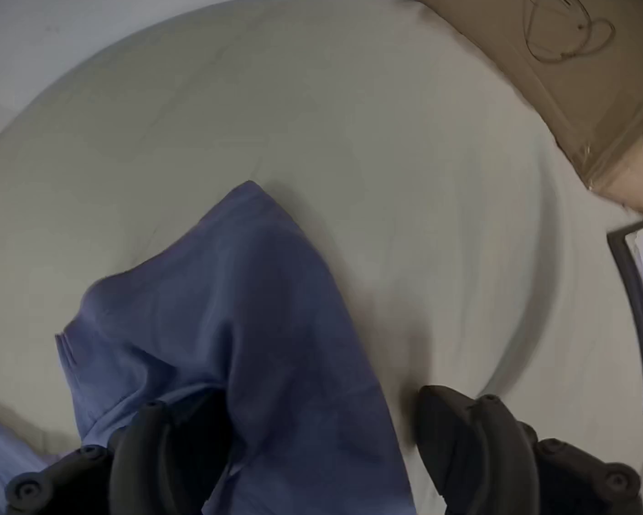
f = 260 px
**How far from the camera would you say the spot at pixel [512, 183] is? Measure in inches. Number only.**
5.2

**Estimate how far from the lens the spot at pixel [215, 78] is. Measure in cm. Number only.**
16.8

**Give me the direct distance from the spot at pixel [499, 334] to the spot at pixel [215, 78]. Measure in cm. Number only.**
25.4

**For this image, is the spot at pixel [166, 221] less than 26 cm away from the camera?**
yes

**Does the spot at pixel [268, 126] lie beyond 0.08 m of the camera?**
yes

